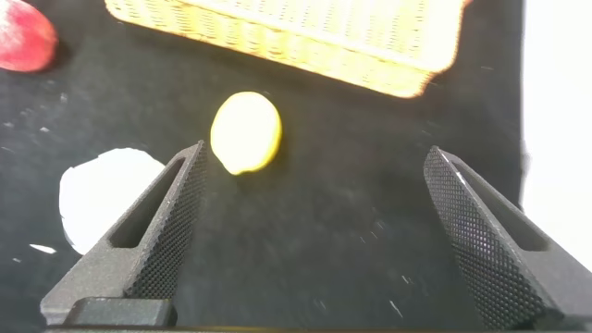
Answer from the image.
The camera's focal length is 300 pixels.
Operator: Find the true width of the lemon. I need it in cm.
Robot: 7.6 cm
